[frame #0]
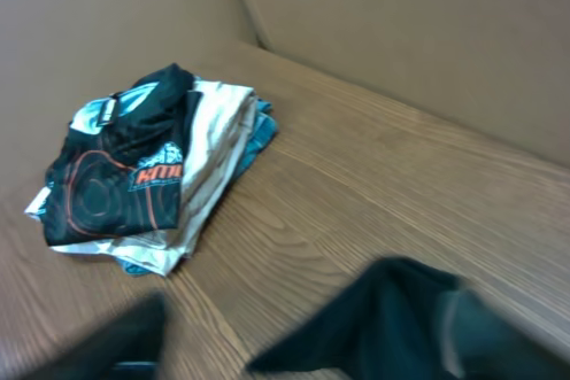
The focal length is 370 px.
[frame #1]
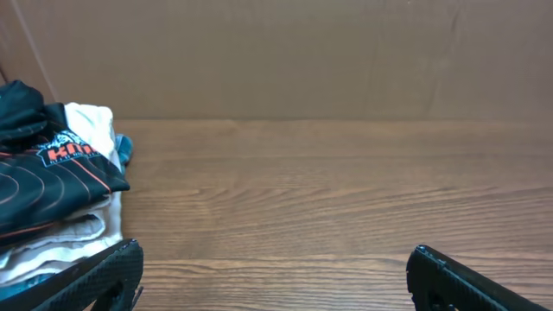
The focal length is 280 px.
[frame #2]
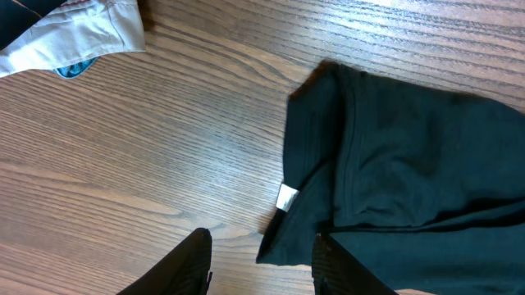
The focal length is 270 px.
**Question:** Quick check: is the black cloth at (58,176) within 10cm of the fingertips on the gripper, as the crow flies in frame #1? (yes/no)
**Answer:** no

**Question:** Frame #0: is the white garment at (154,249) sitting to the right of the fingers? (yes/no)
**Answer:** no

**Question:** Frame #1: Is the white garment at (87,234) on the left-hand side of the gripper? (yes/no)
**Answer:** yes

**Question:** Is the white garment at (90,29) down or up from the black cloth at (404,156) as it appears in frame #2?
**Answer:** up

